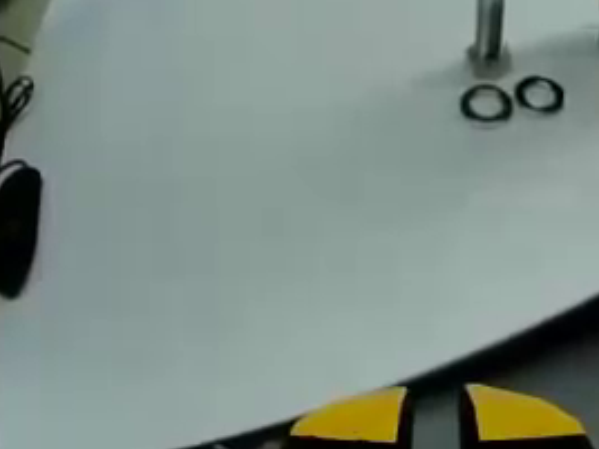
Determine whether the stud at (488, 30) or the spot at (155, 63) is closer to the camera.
The stud at (488, 30)

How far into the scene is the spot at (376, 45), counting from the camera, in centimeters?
35 centimeters

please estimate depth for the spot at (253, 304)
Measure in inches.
11 inches

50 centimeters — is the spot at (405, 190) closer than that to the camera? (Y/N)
Y

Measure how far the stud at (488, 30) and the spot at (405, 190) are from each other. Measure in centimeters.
12 centimeters

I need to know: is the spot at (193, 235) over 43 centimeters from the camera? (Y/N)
N

